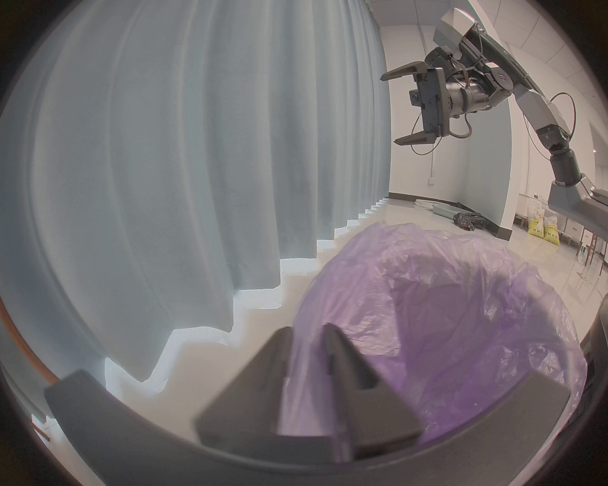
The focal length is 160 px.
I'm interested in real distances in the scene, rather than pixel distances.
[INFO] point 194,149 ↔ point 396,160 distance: 241.7 centimeters.
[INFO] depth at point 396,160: 191.0 centimeters.
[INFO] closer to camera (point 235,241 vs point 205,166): Point 205,166.
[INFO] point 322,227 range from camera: 70.8 centimeters.
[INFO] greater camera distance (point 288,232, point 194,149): Point 288,232.
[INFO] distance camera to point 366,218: 117.3 centimeters.
